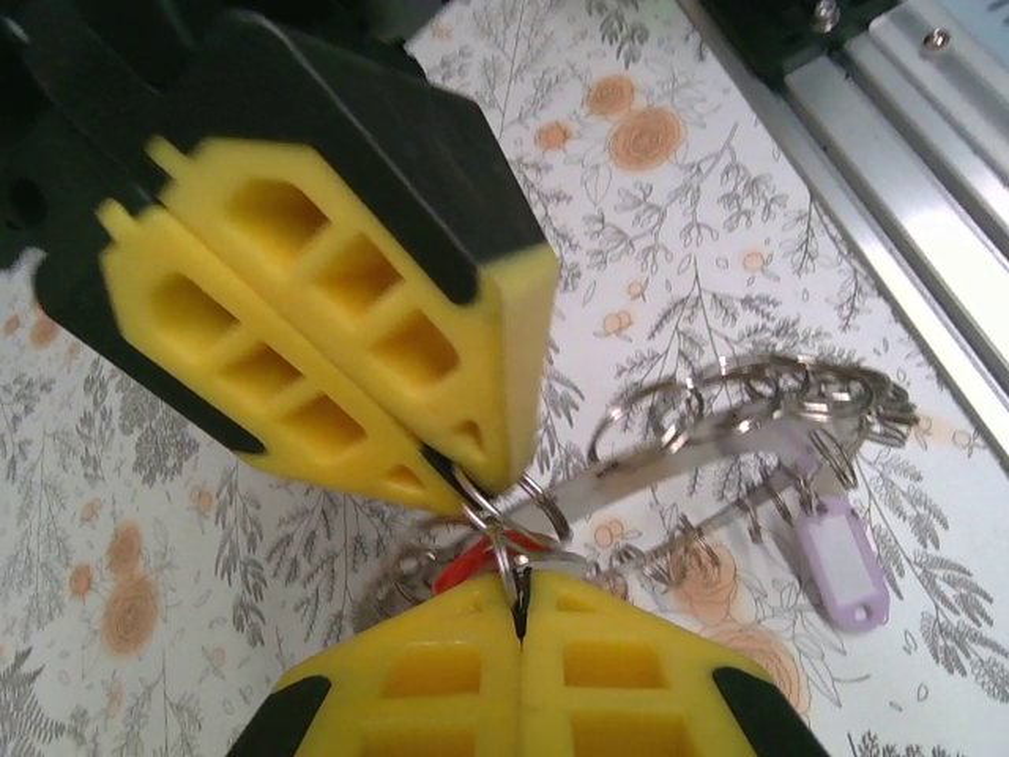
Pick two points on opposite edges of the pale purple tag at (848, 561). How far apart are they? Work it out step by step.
Physical size ≈ 2.2 cm
Opposite edges: (813, 575), (872, 552)
Size in pixels = sqrt((872 - 813)^2 + (575 - 552)^2) = 63 px
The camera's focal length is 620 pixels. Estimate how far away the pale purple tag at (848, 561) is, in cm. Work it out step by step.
Depth = focal length * physical size / size in pixels = 620 * 2.2 / 63 = 21.7 cm
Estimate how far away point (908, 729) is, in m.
0.203
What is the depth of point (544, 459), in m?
0.288
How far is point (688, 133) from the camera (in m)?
0.316
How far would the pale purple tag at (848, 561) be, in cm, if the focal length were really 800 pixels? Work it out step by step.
Depth = focal length * physical size / size in pixels = 800 * 2.2 / 63 = 27.9 cm
